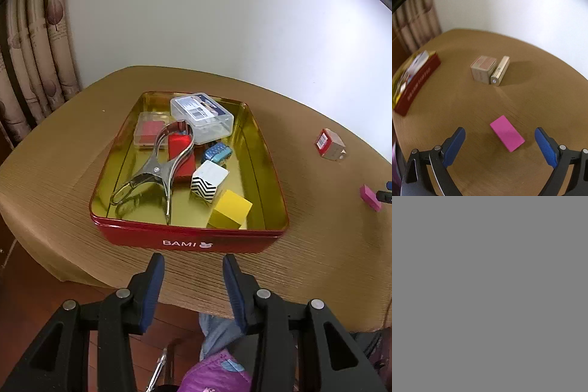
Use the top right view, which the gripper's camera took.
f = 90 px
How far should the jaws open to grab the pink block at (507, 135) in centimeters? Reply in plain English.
Close to 3.1 centimetres.
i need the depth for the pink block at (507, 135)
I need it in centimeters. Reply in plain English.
Depth: 14.7 centimetres.
